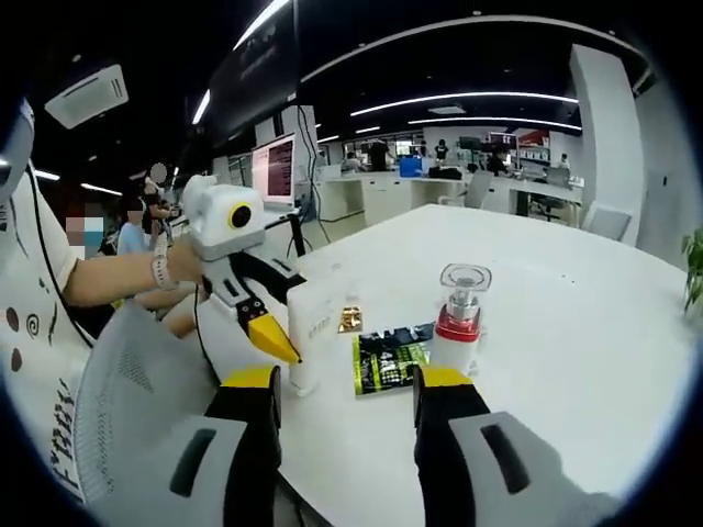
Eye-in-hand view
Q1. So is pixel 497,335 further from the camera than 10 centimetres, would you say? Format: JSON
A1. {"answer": true}

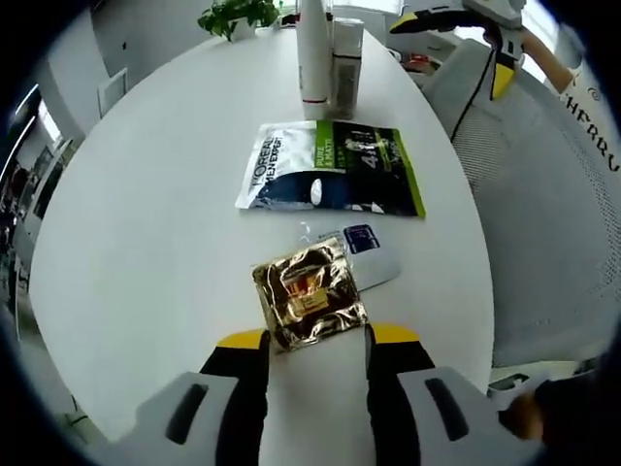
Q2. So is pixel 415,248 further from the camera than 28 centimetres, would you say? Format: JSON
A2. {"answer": false}

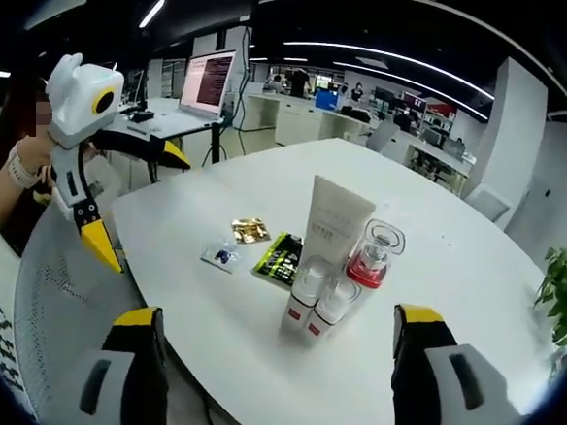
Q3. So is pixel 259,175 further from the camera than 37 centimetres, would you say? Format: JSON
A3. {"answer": true}

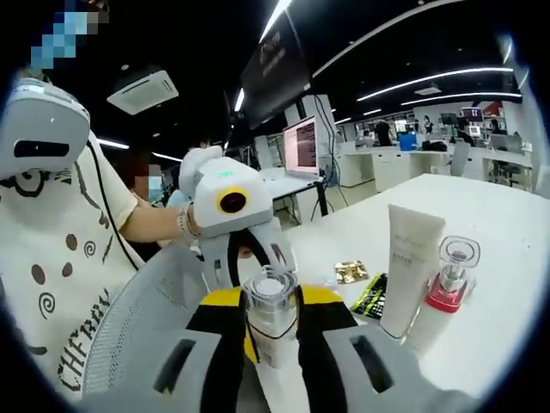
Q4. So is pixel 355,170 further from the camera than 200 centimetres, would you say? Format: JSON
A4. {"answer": true}

